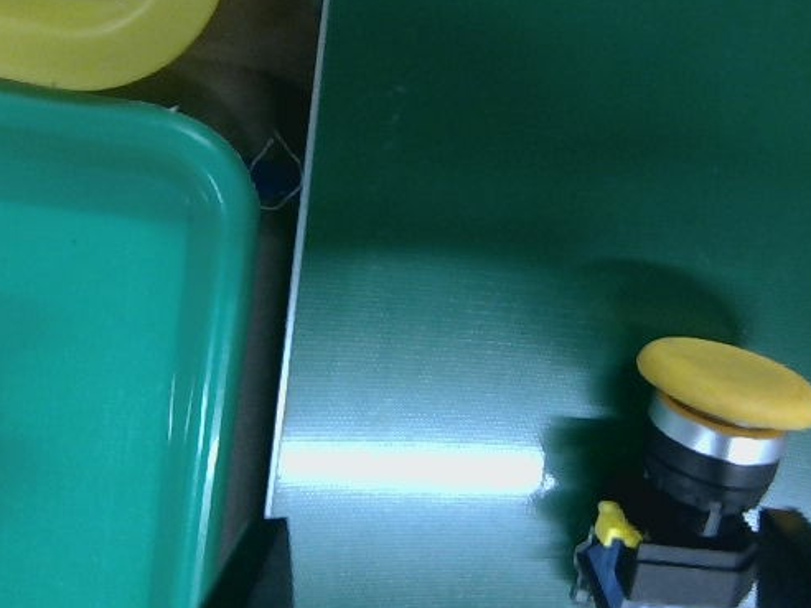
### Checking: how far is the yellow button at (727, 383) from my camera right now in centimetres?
15.6

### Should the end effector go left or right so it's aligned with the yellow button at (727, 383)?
right

